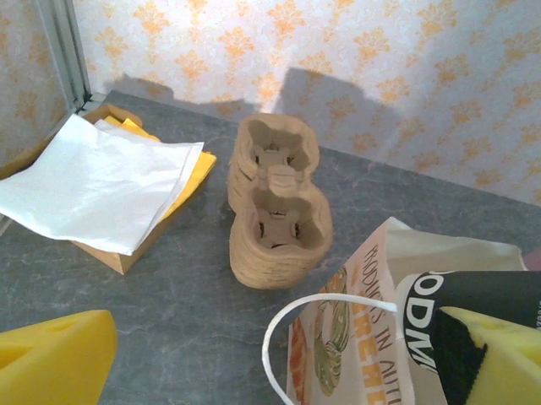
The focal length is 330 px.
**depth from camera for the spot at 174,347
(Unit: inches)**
15.9 inches

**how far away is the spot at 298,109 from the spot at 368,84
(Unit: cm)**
13.2 centimeters

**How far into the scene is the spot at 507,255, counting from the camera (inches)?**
9.9 inches

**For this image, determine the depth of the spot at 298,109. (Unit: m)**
0.639 meters

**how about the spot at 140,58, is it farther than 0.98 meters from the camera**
No

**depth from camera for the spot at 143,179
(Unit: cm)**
48.2 centimeters

